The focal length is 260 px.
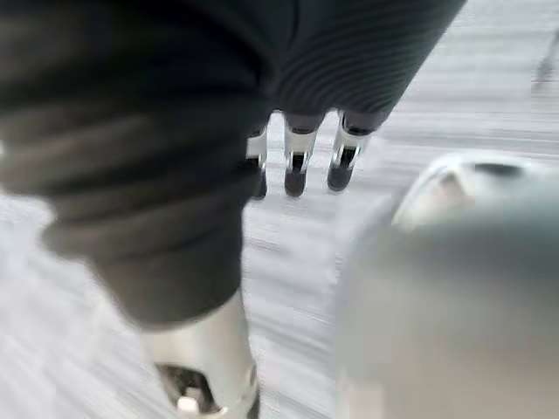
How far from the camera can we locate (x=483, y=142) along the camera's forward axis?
482 mm

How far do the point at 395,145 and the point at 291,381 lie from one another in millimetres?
559

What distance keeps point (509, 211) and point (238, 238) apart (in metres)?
0.254

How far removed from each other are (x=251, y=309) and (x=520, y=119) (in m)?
0.663

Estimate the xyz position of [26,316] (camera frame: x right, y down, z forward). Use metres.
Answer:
(-1.086, 0.425, 1.145)

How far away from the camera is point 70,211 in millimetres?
47

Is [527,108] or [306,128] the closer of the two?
[306,128]

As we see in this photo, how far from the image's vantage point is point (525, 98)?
1.511ft

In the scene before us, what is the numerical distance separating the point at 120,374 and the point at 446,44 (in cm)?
123.6

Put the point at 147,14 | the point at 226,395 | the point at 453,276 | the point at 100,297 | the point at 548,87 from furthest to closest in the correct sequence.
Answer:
the point at 100,297 → the point at 548,87 → the point at 453,276 → the point at 226,395 → the point at 147,14

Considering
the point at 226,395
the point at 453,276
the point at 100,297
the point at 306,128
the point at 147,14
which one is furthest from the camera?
the point at 100,297

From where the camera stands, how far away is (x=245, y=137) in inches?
2.29

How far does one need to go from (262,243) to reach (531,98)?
593 mm

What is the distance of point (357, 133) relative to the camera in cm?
13.5

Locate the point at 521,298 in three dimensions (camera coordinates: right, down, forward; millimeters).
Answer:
(173, 55, 182)

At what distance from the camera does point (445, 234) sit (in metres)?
0.233

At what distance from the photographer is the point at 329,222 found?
1.934ft

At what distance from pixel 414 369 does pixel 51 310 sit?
1.330m

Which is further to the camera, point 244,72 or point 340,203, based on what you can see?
point 340,203

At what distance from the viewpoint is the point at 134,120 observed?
0.141ft

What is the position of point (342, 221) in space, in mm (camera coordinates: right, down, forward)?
(153, 2, 576)

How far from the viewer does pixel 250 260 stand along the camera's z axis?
2.197ft

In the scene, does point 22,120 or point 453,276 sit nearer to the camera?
point 22,120
